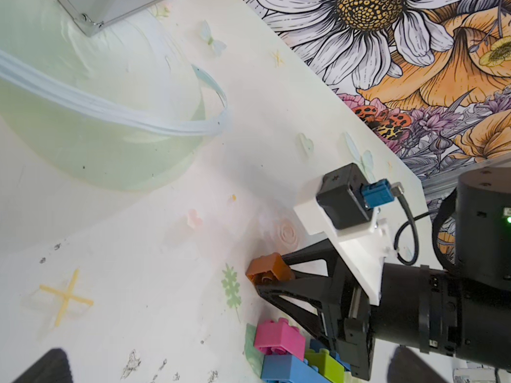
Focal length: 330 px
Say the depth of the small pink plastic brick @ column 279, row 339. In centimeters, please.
27.7

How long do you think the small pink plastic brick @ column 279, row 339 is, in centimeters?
4.3

